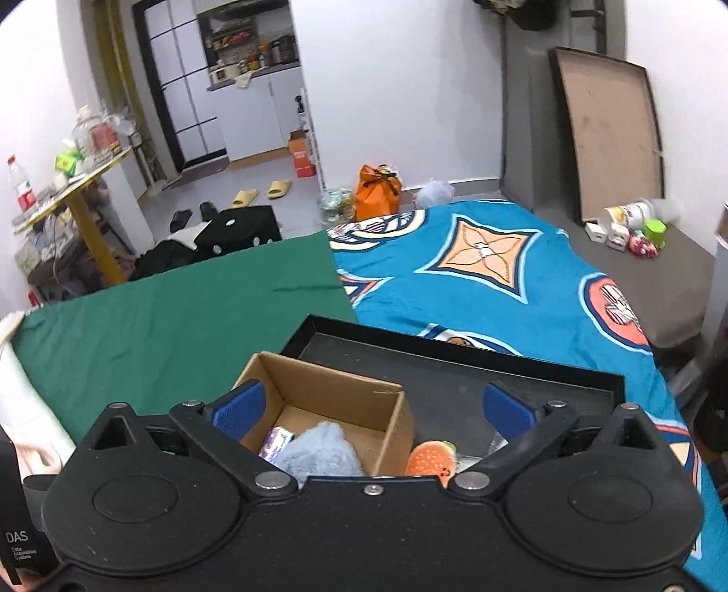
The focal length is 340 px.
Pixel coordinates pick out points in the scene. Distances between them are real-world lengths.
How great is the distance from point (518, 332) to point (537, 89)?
21.17 inches

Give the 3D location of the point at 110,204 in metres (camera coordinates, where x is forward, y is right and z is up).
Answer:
(1.295, -1.342, 0.491)

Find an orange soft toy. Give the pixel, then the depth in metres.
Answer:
(430, 458), 0.292 metres

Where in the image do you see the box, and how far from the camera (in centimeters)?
(328, 396), 32.7 centimeters

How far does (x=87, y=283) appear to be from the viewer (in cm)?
116.4

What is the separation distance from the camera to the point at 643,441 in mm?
62

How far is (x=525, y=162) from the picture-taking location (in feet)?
4.537

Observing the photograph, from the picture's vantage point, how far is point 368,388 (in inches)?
11.47

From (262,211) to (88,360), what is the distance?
0.967 meters

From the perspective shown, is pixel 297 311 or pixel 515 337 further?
pixel 297 311

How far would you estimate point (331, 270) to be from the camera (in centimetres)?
58.7

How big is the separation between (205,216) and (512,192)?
1765 millimetres

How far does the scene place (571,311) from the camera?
1.400 ft

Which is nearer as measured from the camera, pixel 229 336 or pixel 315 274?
pixel 229 336

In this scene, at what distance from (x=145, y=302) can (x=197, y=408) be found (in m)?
0.685

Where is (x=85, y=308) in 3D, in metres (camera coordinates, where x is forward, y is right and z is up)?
(0.627, -0.727, -0.020)

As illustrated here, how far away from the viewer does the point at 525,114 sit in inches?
48.48

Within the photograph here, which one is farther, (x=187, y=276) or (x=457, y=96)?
(x=457, y=96)

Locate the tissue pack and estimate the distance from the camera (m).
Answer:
(275, 442), 0.287 m

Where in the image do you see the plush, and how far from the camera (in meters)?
(319, 451), 0.265 meters

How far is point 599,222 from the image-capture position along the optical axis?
2.020 feet
